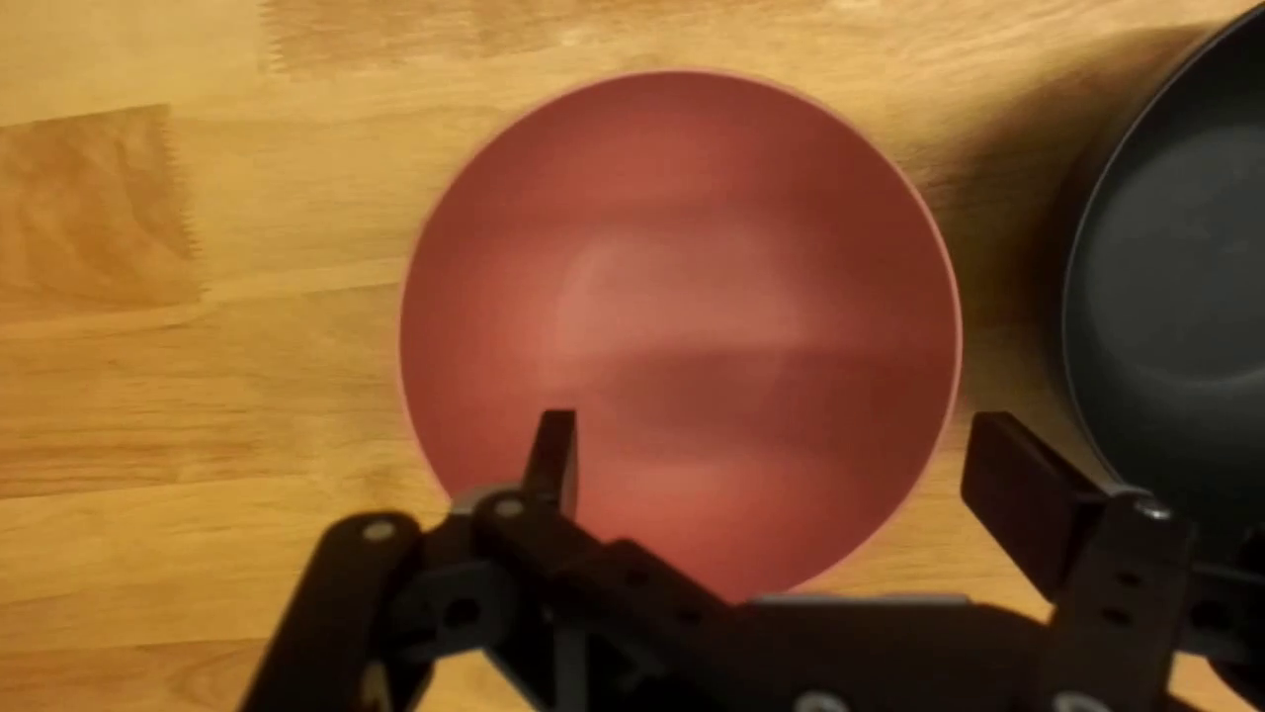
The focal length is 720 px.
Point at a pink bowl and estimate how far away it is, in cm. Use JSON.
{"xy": [683, 273], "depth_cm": 27.8}
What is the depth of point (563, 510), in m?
0.127
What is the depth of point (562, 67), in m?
0.266
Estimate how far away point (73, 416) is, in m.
0.315
